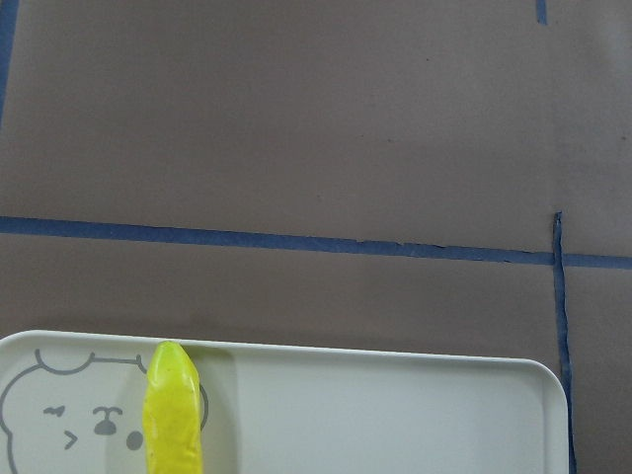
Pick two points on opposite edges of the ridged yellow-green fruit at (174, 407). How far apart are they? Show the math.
Real span: about 3.0 cm
Edges: (144, 409), (200, 407)
Apparent span = sqrt((200 - 144)^2 + (409 - 407)^2) = 56 px
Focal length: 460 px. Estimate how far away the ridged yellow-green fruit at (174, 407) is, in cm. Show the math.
Distance from the camera = focal length * real span / apparent span = 460 * 3.0 / 56 = 24.6 cm
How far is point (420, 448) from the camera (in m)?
0.310
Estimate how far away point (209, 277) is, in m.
0.297
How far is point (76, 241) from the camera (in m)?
0.281
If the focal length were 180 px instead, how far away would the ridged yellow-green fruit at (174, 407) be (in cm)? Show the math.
Distance from the camera = focal length * real span / apparent span = 180 * 3.0 / 56 = 9.6 cm
